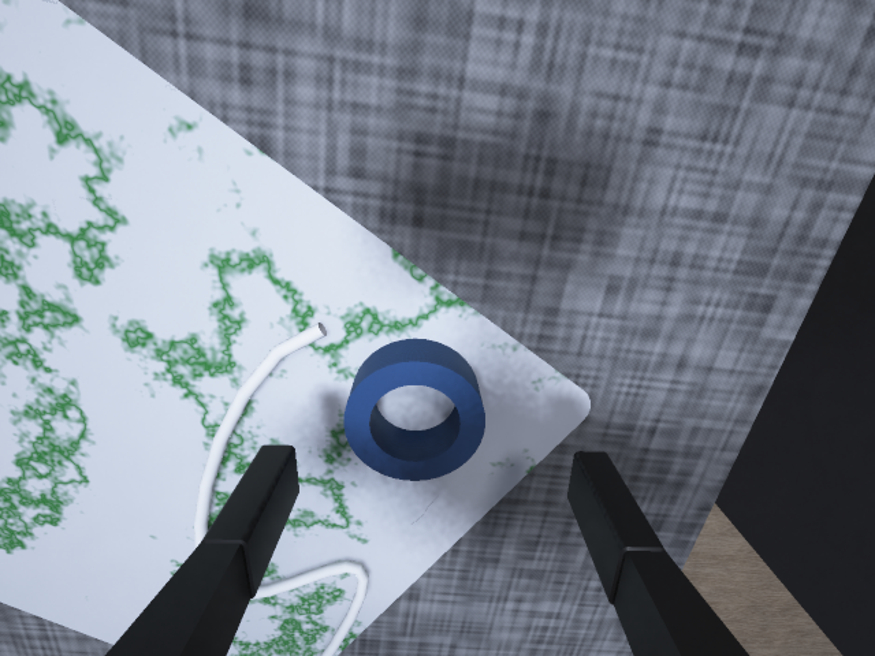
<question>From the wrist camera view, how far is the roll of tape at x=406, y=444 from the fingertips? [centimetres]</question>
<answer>4.1 cm</answer>
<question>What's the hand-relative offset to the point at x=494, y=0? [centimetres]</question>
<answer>Right: 1.7 cm; up: 12.7 cm; forward: 4.3 cm</answer>
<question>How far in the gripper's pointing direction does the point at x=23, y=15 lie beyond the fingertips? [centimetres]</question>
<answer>3.9 cm</answer>
